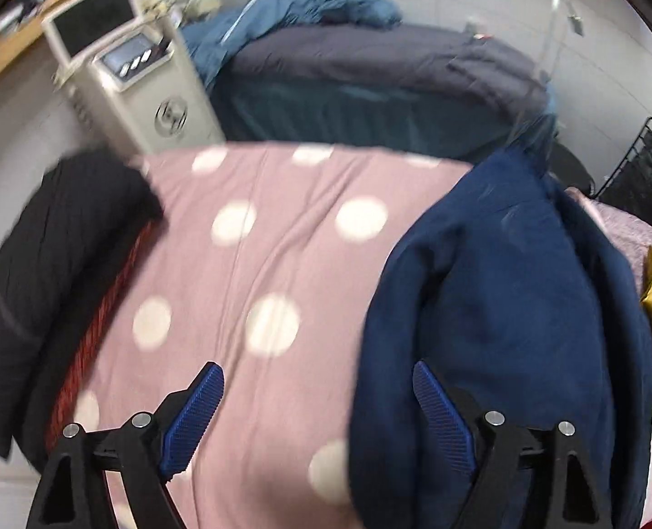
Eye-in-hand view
Looking through the camera, the spot at pixel (113,118) is about 68.1 cm away.
The distance between the camera and the spot at pixel (309,335) comes out to 27.0 cm.
Looking through the camera, the spot at pixel (214,351) is about 27.6 cm away.
Between the spot at pixel (452,117) and the spot at pixel (112,238), the more distant from the lens is the spot at pixel (452,117).
